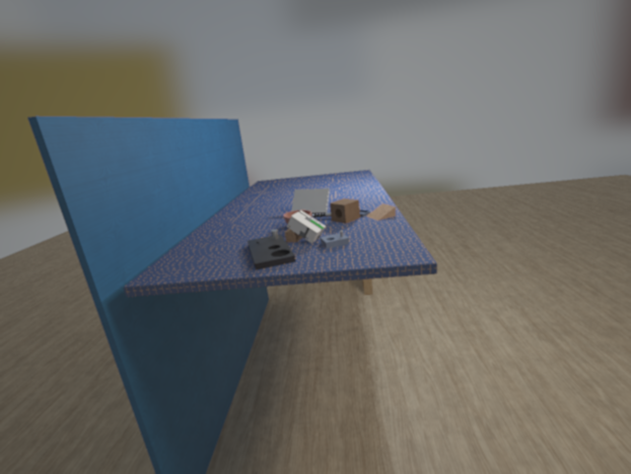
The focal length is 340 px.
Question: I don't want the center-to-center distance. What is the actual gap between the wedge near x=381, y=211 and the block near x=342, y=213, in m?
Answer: 0.025 m

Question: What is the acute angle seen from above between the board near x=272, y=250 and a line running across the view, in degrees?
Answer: 74°

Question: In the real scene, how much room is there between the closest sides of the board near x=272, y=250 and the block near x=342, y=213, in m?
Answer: 0.223 m

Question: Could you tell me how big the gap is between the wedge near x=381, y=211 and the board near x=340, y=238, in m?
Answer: 0.200 m

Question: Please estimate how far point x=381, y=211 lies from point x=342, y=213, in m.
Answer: 0.143 m

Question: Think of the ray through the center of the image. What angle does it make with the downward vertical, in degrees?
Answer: 71°

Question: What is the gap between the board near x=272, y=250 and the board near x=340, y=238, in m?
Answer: 0.099 m

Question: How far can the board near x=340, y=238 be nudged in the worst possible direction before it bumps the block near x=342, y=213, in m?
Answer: 0.152 m

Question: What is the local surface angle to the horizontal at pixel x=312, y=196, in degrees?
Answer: 50°

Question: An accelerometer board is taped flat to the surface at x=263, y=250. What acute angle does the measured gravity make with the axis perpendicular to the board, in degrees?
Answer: 0°

